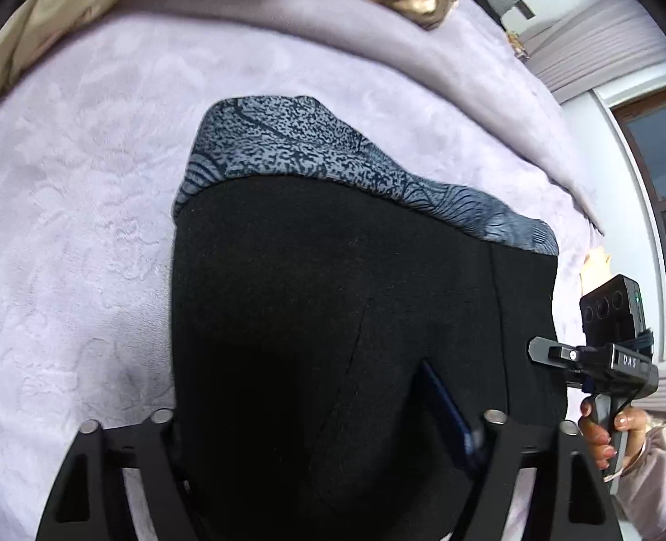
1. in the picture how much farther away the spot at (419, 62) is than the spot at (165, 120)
66 mm
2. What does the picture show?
A black garment with a patterned blue-grey band lies on a pale lilac bed cover, with gripper jaws at the bottom edge and a hand holding another device at the right.
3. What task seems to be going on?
Someone seems to be handling or folding a black garment on a bed using hand-held grippers.
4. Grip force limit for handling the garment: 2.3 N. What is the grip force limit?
2.3 N
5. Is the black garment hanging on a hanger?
No, it is lying on a pale lilac bed cover.
